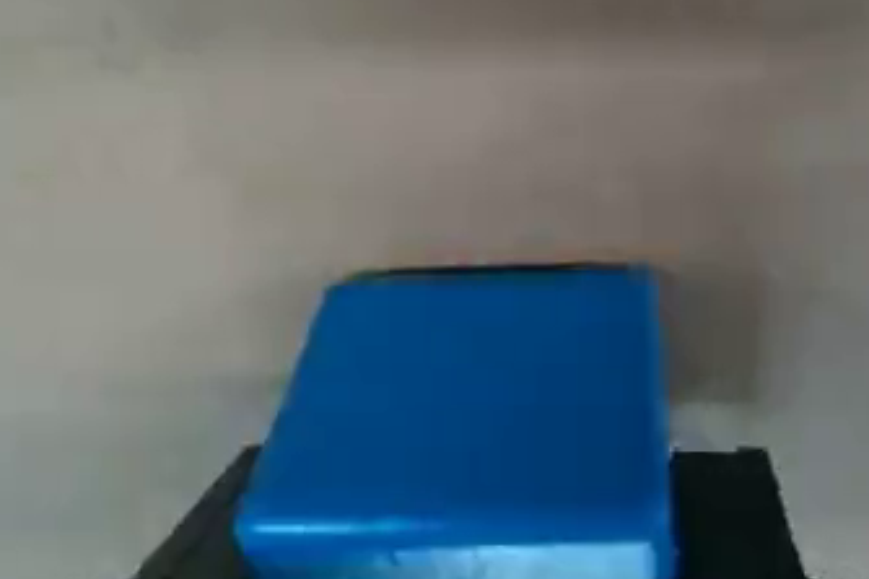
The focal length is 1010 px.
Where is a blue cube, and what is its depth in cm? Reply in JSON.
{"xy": [455, 512], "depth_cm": 11.1}
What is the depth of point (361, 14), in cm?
14.0
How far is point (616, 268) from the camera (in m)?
0.155
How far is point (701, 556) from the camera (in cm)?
11.5
